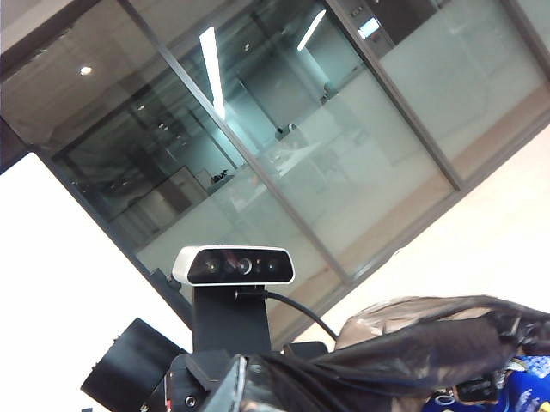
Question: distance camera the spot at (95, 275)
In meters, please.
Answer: 0.923 meters

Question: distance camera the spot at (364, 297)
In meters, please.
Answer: 2.549 meters

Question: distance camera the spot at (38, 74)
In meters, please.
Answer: 2.587 meters

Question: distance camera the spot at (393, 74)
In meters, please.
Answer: 2.738 meters

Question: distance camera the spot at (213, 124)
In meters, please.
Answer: 2.798 meters

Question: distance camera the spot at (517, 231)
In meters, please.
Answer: 2.079 meters

